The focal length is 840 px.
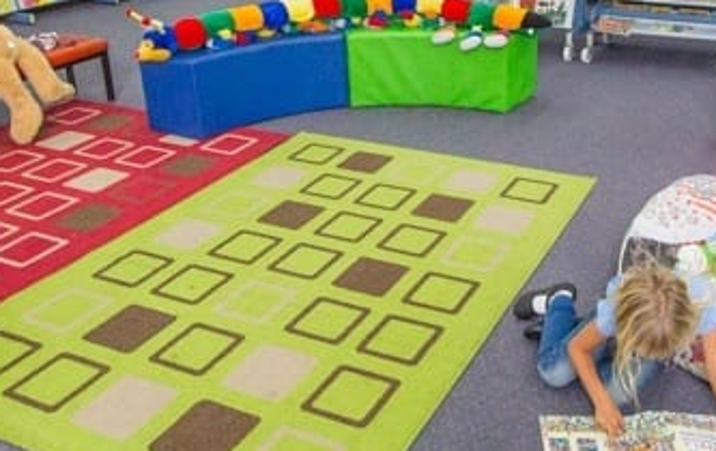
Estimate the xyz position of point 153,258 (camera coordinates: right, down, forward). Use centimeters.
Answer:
(-89, 14, 379)

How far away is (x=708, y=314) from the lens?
253 centimetres

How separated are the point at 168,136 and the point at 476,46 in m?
1.97

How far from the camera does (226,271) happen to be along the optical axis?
3653mm

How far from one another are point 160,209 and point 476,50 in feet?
7.19

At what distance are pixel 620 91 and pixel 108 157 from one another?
11.2 ft

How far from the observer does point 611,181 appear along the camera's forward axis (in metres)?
4.32

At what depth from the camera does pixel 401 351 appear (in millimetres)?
3070

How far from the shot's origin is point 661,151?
468 centimetres

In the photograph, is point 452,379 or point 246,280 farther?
point 246,280

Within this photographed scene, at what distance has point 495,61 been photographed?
203 inches

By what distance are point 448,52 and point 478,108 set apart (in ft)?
1.36

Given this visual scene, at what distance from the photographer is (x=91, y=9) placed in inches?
347

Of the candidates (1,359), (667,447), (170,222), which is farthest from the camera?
(170,222)

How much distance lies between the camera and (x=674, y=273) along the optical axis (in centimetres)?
245

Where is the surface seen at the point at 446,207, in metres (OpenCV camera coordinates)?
(0.44, -0.09, 4.11)

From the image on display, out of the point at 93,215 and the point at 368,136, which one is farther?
the point at 368,136

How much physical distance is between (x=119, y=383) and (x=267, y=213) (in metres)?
1.36

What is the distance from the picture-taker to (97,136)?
531cm

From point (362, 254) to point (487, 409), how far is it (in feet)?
3.74

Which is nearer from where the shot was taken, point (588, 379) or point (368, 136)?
point (588, 379)

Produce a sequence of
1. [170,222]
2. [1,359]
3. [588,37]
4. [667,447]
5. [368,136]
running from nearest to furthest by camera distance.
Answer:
[667,447] < [1,359] < [170,222] < [368,136] < [588,37]

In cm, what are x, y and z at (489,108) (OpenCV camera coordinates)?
(85, -76, 534)
